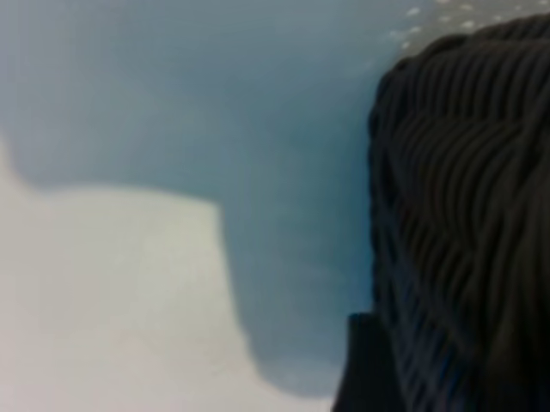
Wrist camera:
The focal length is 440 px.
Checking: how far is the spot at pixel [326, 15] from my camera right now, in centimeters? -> About 15.1 cm
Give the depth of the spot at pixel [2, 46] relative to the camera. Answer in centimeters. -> About 13.3 cm
